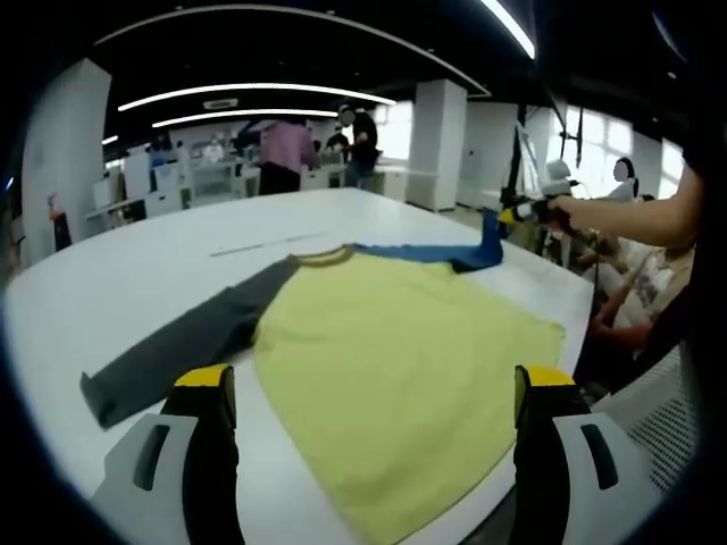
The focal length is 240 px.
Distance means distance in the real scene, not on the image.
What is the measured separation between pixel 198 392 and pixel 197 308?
0.272m

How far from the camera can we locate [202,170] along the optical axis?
1699mm

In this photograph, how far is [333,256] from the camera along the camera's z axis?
0.449 m

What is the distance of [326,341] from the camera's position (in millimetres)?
256

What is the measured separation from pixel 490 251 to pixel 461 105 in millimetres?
4772

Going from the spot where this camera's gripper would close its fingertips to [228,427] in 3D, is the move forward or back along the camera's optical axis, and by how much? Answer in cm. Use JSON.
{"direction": "back", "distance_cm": 6.0}

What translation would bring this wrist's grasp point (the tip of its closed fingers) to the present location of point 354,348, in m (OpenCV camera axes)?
(-0.017, 0.037, 0.127)

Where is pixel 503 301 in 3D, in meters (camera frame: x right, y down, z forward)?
(0.216, 0.057, 0.354)

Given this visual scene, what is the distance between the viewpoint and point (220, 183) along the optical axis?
1832 millimetres

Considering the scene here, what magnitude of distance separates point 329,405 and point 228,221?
64.8cm

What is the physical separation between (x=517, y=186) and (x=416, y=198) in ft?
12.050

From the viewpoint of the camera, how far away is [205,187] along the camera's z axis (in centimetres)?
177.1

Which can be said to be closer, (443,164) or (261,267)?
(261,267)

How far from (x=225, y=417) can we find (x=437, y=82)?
511.2cm

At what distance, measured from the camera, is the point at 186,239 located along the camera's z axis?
500 mm

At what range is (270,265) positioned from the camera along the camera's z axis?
1.319 ft

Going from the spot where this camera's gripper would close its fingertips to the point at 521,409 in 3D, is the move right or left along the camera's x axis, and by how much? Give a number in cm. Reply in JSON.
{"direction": "right", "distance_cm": 6.3}

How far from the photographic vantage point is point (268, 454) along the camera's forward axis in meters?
0.132

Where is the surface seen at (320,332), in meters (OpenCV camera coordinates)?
(-0.060, 0.075, 0.268)

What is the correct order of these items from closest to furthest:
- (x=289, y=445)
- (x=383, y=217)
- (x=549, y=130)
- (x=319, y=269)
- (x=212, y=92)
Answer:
(x=289, y=445) → (x=319, y=269) → (x=383, y=217) → (x=549, y=130) → (x=212, y=92)

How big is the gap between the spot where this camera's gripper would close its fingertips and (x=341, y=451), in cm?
9.8

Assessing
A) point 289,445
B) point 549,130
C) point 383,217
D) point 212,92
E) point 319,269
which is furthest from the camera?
point 212,92

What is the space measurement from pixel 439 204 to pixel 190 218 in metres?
4.274

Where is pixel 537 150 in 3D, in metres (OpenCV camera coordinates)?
(3.162, -2.236, 3.423)

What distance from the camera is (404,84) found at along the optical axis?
4.074 metres

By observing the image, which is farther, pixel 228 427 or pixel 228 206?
pixel 228 206
